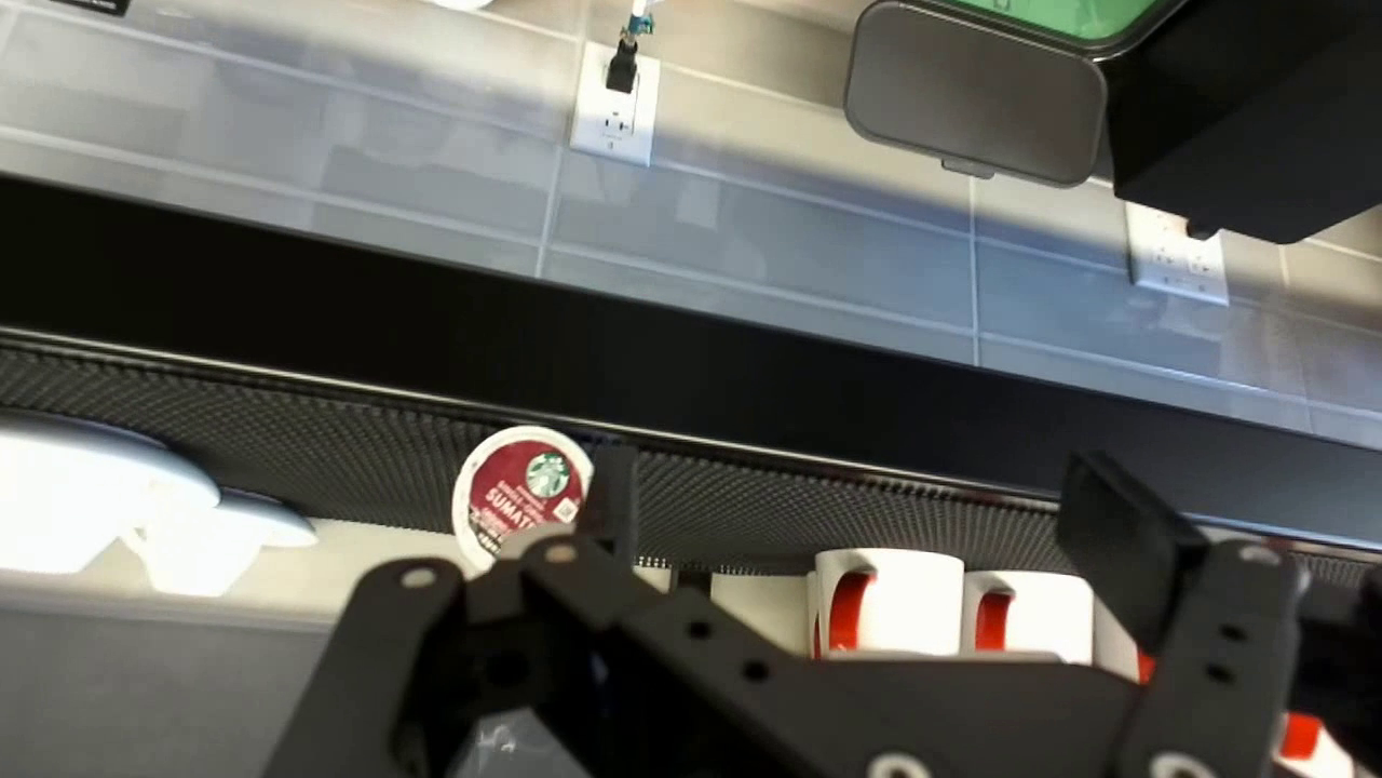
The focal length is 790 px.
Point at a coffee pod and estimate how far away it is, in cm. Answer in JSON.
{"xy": [515, 486], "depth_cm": 25.6}
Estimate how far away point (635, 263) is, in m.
0.66
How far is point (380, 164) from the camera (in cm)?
61.2
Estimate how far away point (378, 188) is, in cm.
60.7
